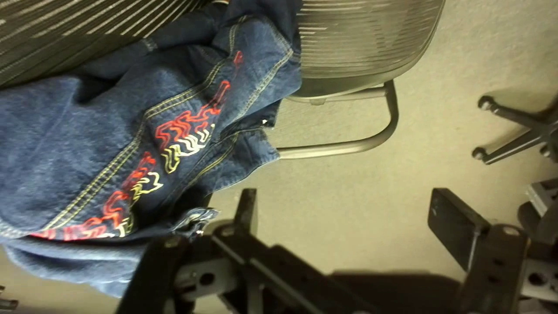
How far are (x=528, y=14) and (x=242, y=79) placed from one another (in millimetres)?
1218

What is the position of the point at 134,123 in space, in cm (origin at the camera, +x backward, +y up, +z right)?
(-31.0, 3.3, -14.1)

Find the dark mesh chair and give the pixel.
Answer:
[366, 48]

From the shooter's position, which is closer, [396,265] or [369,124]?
[369,124]

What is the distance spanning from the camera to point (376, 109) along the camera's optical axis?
144.1 cm

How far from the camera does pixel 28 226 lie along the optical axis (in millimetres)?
267

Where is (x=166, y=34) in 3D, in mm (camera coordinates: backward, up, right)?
(-389, 150, -138)

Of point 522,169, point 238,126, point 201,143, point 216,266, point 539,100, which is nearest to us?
point 216,266

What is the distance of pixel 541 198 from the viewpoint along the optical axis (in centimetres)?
165.7

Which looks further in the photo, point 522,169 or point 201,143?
point 522,169

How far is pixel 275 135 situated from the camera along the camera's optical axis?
155.0cm

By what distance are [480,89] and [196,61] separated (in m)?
1.37

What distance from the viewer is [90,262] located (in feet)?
1.09

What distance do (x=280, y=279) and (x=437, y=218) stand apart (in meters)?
0.10

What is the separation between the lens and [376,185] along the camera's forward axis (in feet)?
5.98

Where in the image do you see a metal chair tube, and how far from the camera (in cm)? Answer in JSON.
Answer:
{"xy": [340, 148], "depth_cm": 66.5}

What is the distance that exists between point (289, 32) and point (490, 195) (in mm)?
1889

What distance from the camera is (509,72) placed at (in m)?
1.30

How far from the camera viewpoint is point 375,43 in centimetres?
74.2
